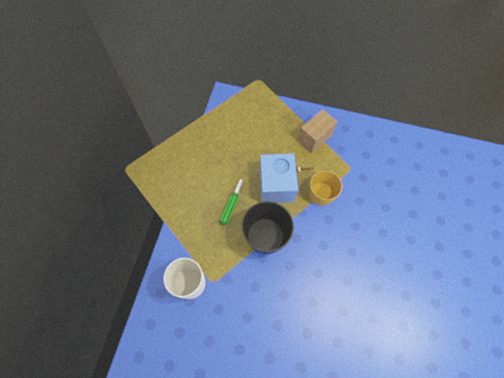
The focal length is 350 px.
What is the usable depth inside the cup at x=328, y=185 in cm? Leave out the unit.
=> 5.0
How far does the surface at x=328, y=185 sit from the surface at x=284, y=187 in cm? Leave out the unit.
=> 12.4
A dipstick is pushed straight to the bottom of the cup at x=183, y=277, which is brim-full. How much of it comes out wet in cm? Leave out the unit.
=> 8.0
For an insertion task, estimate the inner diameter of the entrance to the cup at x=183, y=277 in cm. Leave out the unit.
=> 6.5
